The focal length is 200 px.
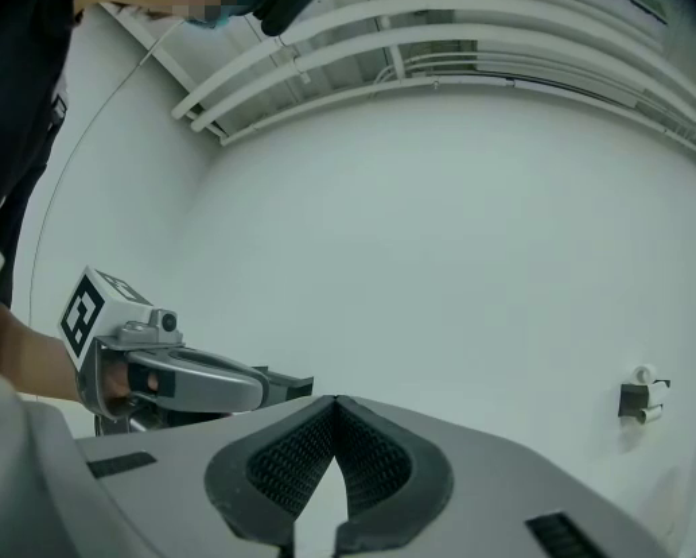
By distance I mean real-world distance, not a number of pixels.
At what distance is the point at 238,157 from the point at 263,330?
4.270 feet

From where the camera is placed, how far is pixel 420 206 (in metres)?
0.669

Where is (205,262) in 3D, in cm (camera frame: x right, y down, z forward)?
(-75.9, -10.1, 94.0)

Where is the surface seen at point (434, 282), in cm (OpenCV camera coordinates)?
(25.1, 0.8, 56.8)

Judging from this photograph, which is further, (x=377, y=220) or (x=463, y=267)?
(x=377, y=220)

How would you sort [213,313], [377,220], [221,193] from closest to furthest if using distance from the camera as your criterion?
[377,220], [213,313], [221,193]

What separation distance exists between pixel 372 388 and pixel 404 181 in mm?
723

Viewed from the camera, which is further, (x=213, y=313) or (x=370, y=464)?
(x=213, y=313)

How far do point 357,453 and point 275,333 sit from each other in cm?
65.1

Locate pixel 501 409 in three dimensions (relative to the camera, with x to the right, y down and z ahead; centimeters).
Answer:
(40.3, 32.5, 39.4)

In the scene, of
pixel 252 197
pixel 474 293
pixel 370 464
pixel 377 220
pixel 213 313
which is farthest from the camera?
pixel 252 197

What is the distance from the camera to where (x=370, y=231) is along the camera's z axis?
69.1 centimetres

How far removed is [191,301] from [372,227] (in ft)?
3.125

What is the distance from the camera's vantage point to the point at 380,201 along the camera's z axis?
72.5cm

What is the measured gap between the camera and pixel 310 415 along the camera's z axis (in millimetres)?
77

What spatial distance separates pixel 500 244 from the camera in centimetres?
54.6

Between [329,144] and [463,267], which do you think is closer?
[463,267]

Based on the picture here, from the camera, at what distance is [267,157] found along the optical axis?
1.098 meters

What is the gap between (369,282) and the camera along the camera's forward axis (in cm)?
62.6

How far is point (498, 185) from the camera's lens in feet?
2.013

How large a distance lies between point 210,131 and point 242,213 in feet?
3.986

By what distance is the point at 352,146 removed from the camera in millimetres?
893

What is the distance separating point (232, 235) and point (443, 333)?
1.017 meters
